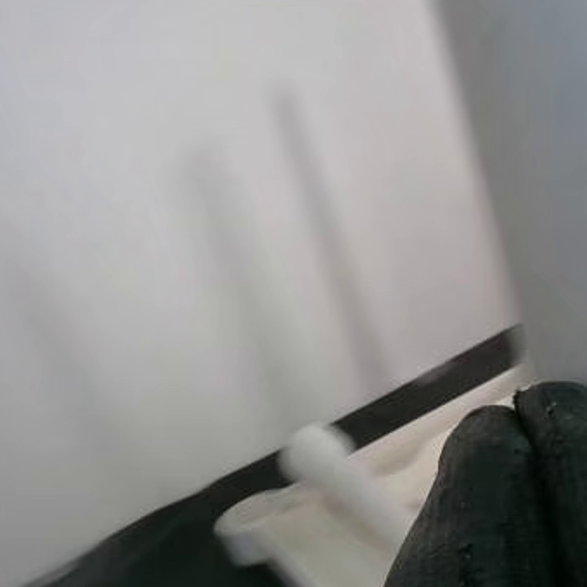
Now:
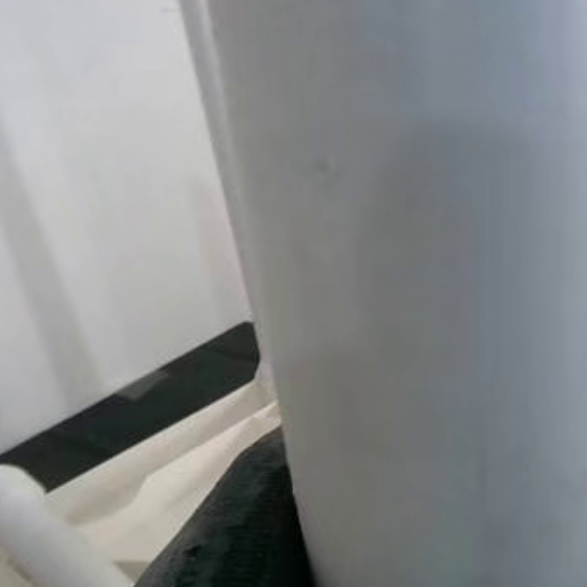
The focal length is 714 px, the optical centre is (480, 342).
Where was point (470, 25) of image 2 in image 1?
out of view
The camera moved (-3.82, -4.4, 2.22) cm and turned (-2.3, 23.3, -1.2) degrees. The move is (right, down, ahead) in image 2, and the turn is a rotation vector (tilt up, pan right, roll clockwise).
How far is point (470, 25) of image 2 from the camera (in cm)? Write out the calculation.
Match in image 1: out of view, so can't triangulate
Estimated depth ≈ 5.5 cm
